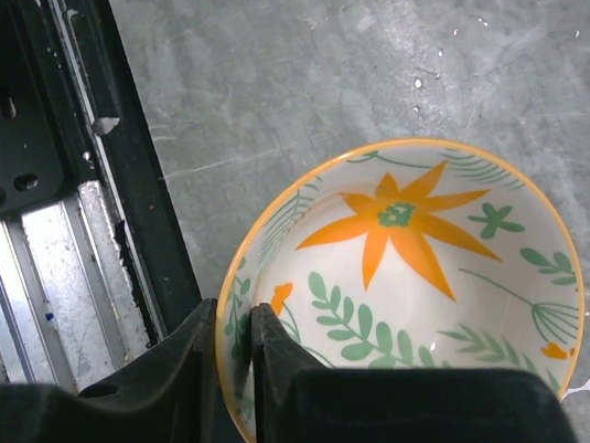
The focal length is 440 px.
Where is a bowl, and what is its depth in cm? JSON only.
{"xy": [415, 252], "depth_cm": 17.2}
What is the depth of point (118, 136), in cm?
20.8
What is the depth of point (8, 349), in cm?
20.0
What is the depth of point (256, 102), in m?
0.190
